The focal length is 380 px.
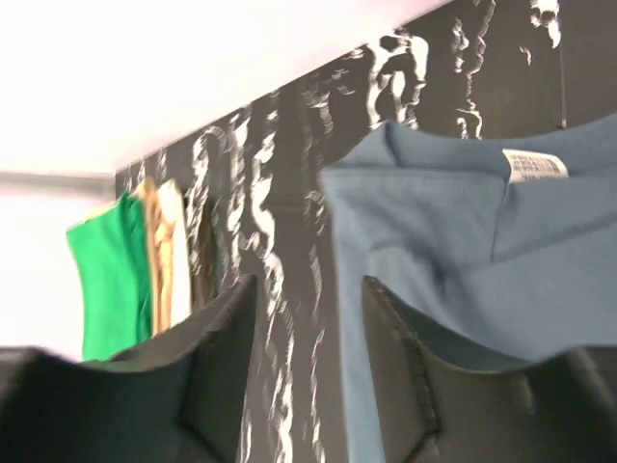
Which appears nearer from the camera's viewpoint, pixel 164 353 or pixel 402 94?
pixel 164 353

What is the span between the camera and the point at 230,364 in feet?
0.34

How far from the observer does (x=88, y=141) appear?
444 mm

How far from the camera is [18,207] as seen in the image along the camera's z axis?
1.788ft

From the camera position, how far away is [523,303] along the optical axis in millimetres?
176

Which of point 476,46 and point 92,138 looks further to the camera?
point 92,138

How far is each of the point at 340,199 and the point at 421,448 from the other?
19.2cm

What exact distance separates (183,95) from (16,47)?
115mm

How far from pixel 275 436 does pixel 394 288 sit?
17.7 cm

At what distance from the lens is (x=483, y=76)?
191 millimetres

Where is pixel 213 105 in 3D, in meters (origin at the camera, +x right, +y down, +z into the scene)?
(-0.091, -0.120, 0.346)

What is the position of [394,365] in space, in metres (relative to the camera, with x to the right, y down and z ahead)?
(0.020, 0.032, 0.093)

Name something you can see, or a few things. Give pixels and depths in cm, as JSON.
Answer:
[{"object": "green t-shirt", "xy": [111, 270], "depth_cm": 45.3}]

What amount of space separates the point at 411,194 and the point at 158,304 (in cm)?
29.9

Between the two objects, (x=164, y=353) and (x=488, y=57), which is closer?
(x=164, y=353)

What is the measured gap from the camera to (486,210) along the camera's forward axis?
18.7cm

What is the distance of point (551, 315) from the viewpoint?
0.550 feet

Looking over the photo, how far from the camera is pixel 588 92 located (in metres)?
0.16
